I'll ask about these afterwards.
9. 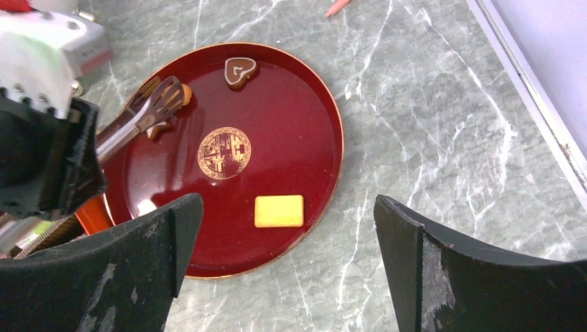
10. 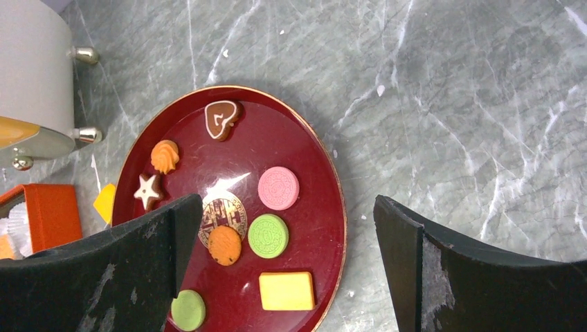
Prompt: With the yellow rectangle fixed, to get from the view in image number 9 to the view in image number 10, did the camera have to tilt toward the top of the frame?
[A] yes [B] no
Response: A

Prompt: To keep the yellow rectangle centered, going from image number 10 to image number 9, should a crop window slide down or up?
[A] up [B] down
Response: A

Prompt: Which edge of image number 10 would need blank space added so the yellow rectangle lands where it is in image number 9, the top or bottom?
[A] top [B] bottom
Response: B

